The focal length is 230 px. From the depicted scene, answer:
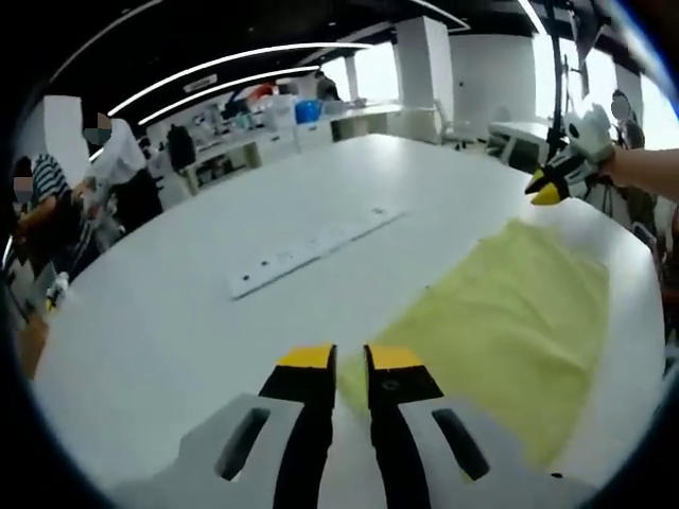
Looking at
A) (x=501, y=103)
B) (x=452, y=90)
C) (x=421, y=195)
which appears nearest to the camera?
(x=421, y=195)

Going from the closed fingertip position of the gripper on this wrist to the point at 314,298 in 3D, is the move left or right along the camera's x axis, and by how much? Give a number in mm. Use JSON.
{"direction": "left", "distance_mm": 35}

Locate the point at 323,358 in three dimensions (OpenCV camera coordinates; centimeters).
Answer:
(-1.2, 4.9, 9.3)

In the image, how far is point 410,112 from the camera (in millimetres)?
2582

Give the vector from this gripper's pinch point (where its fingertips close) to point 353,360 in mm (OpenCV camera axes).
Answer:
(7, 44, 55)

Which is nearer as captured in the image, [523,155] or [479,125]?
[523,155]

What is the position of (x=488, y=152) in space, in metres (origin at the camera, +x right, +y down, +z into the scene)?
(1.508, -1.059, 1.922)

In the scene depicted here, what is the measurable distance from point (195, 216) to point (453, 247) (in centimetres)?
58.5

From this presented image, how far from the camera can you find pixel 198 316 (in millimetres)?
232

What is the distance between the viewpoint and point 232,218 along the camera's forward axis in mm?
432

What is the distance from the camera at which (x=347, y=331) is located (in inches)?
8.02

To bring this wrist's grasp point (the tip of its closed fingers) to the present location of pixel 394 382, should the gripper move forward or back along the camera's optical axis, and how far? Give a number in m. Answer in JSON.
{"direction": "back", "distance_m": 0.047}

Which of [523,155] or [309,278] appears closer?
[309,278]

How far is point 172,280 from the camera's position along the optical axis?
0.971 ft

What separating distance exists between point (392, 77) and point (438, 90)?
1403 mm

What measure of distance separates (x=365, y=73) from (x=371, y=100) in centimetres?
75.5

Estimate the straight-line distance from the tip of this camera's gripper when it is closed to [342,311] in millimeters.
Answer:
101

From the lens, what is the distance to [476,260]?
24.6 centimetres

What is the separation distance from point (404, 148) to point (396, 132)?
229.1cm

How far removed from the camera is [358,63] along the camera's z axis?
13.274ft

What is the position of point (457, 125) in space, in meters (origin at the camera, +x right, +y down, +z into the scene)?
(1.595, -1.823, 2.651)

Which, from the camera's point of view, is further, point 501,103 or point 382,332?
point 501,103

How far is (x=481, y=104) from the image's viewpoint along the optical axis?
2952 millimetres

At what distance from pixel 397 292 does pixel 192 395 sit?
0.807 ft

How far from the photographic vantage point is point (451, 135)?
257.2cm

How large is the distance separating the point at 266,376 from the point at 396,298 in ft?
0.492

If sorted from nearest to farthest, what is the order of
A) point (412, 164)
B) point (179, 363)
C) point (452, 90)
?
1. point (179, 363)
2. point (412, 164)
3. point (452, 90)
